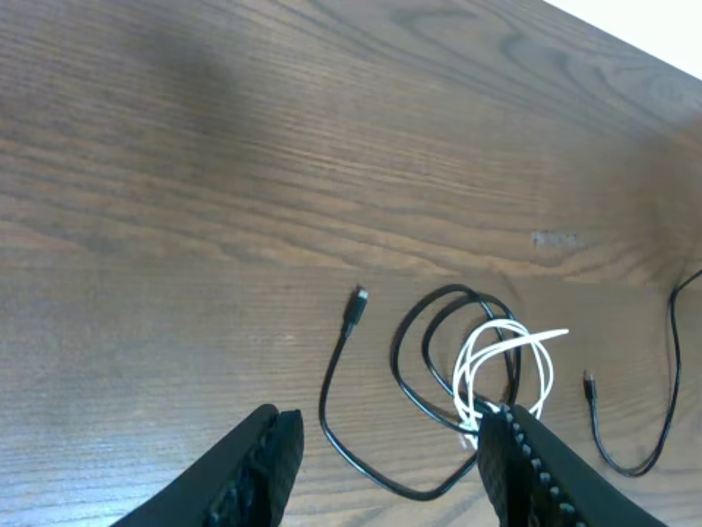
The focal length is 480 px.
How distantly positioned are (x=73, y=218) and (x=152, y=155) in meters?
0.06

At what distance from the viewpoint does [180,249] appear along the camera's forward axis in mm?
323

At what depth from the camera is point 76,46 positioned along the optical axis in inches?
12.50

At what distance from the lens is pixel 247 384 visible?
0.33m

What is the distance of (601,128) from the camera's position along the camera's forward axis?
0.56 metres

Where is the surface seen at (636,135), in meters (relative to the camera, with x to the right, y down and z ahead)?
(0.381, -0.171, 0.599)

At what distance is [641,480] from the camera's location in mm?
483

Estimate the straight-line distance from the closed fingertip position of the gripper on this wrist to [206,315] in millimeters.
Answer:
249

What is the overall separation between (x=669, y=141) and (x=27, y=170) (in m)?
0.74

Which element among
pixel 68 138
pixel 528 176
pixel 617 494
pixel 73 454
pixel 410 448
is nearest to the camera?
pixel 617 494

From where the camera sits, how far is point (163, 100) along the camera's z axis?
0.34 meters

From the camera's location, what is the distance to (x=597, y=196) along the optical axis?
0.54 metres

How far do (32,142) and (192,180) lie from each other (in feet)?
0.29

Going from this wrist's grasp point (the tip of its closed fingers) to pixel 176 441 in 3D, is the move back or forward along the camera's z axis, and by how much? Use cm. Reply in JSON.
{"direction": "forward", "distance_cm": 20.6}

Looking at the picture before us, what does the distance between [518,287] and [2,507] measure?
0.41 meters

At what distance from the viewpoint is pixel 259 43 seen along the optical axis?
37.6cm

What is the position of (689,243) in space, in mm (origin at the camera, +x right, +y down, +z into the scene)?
(467, -27, 613)

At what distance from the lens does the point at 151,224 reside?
0.32m

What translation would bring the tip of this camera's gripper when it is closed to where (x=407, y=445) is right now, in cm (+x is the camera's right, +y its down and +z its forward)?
(3.7, 10.9, 27.4)

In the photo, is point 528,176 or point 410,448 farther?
point 528,176

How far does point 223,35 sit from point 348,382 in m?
0.28

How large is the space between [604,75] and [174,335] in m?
0.60

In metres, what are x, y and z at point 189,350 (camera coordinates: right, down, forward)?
(-0.103, 0.056, 0.314)

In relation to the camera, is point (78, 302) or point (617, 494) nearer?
point (617, 494)

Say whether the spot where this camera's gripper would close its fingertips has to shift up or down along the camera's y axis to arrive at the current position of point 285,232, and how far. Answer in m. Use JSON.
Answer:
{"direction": "up", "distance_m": 0.057}

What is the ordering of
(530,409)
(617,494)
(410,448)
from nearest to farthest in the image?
(617,494) < (410,448) < (530,409)

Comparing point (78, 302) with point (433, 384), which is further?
point (433, 384)
